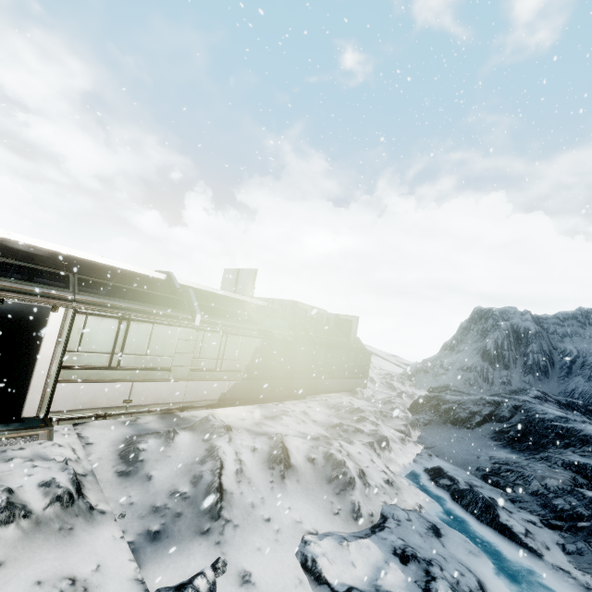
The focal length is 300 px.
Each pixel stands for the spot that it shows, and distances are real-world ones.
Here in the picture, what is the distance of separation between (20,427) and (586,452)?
17.7 meters

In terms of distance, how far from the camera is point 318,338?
50.3ft

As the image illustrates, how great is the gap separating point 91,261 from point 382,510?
1171 cm

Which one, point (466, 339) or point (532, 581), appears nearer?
point (532, 581)

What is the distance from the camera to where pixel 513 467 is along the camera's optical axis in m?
11.1

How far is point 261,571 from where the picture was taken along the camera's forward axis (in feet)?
16.8

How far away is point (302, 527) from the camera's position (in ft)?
20.8

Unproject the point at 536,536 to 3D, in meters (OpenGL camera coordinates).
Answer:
(6.41, -6.41, -7.87)

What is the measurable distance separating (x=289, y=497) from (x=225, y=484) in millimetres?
1640

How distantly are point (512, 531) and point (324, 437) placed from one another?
5406 millimetres

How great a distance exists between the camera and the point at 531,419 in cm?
1428

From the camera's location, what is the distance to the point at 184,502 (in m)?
5.89

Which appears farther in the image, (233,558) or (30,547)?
(233,558)

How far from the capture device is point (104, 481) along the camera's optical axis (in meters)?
6.14

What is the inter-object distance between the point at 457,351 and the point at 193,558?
35.8m

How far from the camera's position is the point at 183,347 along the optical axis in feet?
32.5

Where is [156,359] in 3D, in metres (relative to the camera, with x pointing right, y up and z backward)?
(-4.34, -1.98, -9.23)

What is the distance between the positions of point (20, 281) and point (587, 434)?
65.3 ft

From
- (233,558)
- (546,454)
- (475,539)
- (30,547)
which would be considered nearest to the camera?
(30,547)

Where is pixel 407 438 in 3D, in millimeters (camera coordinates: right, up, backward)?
(5087, -6522, -13508)

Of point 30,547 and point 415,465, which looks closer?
point 30,547

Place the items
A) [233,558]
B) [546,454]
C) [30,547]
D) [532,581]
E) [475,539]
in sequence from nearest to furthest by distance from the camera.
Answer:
[30,547]
[233,558]
[532,581]
[475,539]
[546,454]

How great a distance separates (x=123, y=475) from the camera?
20.8ft
